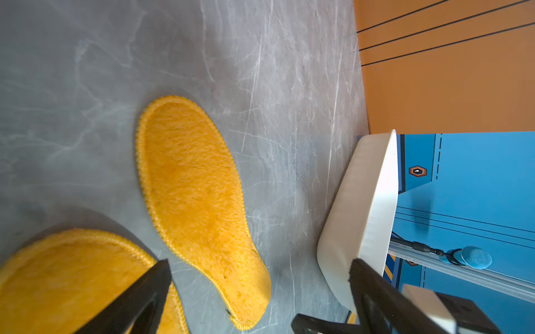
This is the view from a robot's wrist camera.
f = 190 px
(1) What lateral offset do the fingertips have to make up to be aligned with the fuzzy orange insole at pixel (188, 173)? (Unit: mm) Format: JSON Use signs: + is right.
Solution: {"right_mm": -56}
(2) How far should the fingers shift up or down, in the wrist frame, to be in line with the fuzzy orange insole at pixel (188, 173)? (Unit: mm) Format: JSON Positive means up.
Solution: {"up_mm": 17}
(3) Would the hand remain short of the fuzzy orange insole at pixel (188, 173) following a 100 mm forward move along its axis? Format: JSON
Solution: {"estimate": false}
